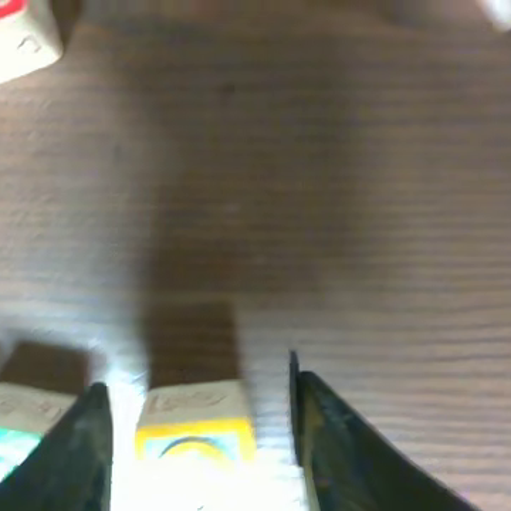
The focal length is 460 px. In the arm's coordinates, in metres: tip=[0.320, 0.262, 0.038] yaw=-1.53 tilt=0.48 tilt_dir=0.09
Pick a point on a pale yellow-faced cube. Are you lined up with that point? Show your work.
Pale yellow-faced cube: at (195, 427)
Going straight down, the gripper lands at: (195, 383)
Gap right in the picture ≈ 0.001 m
Gap up in the picture ≈ -0.007 m
Picture right, in the arm's axes = (cos(yaw), sin(yaw)) = (cos(-1.53), sin(-1.53)) = (0.041, -0.999)
Picture up, in the arm's axes = (-sin(yaw), cos(yaw)) = (0.999, 0.041)
Move = gap right × picture right + gap up × picture up = 0.001 × (0.041, -0.999) + (-0.007) × (0.999, 0.041) = (-0.007, -0.001) m
New position = tip + move = (0.320, 0.262) + (-0.007, -0.001) = (0.313, 0.261) m
Length of the move = √((-0.007)² + (-0.001)²) = 0.007 m
Lined up (within 0.02 m)? 0.007 < 0.02, so yes
